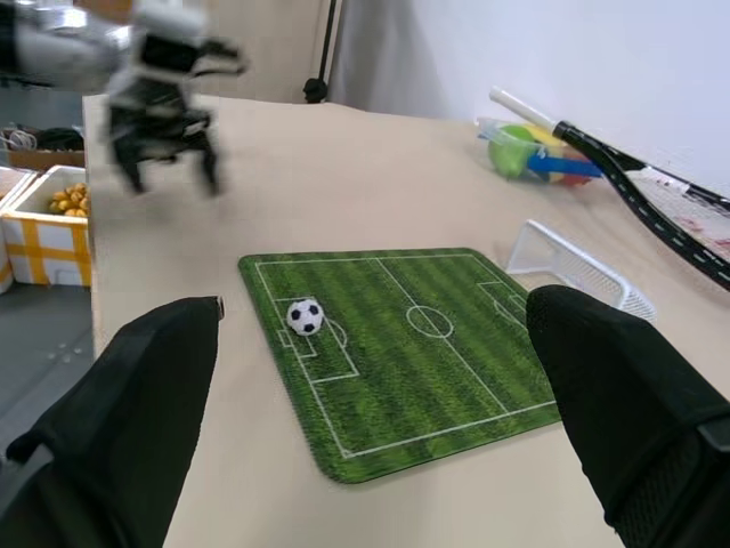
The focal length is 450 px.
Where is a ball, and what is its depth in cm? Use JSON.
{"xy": [305, 314], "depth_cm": 27.8}
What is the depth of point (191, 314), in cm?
8.5
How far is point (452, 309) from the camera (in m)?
0.337
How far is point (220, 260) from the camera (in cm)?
33.7
